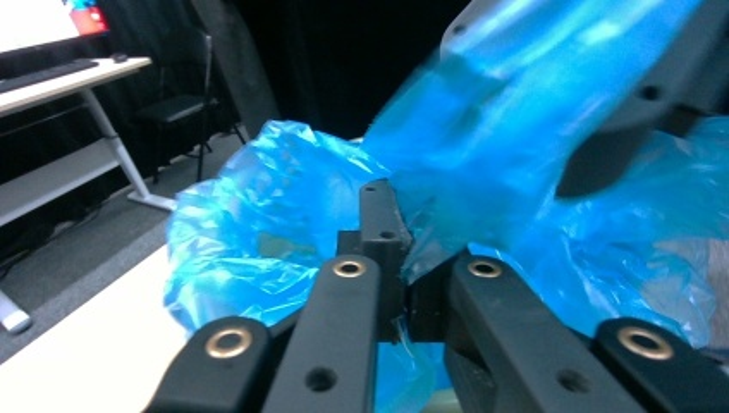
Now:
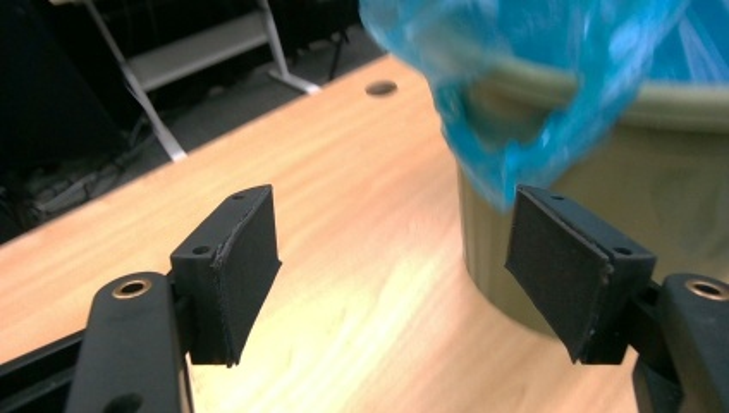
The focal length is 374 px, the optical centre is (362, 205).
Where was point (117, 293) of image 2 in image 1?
on the gripper
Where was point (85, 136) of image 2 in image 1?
out of view
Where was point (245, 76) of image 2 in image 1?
[99, 205]
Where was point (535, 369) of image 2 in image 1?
out of view
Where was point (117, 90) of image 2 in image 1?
out of view
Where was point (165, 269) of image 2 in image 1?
out of view
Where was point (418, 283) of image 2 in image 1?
out of view
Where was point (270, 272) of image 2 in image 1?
on the gripper
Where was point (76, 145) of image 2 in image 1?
out of view
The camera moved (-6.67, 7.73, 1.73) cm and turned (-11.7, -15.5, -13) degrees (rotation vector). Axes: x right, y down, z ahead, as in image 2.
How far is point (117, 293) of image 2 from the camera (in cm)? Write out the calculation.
In image 1: it moves with the camera, so can't triangulate
Estimated depth ≈ 6.6 cm
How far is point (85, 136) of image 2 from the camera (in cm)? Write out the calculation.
In image 1: out of view, so can't triangulate
Estimated depth ≈ 156.4 cm
